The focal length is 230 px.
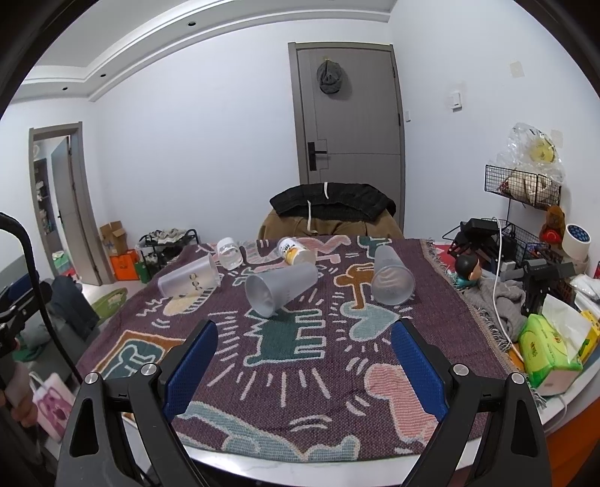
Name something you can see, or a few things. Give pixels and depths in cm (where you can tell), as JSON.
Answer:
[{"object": "yellow-white bottle", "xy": [294, 251], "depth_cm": 56.6}, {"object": "green tissue pack", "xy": [549, 350]}, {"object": "clear jar", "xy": [230, 254]}]

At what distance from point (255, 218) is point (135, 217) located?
142.3 cm

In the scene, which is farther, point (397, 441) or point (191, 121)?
point (191, 121)

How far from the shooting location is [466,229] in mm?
502

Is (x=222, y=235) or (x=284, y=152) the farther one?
(x=222, y=235)

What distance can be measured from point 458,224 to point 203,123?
6.698 ft

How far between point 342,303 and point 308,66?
6.174 ft

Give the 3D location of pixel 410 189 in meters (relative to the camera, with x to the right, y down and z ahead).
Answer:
(0.860, -0.547, 1.666)

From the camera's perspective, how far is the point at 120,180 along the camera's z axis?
182.6 centimetres

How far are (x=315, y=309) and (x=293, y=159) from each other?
1592mm

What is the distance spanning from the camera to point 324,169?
1.771 m

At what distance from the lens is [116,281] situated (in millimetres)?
2185

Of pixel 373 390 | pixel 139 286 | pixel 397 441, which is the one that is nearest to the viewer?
pixel 397 441

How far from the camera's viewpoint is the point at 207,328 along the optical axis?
0.336ft

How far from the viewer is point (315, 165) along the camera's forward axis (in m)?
1.759

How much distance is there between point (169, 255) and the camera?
1.939 meters

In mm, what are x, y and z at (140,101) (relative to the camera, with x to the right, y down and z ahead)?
(-1639, -1564, 1469)

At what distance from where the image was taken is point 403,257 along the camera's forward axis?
1.988 ft
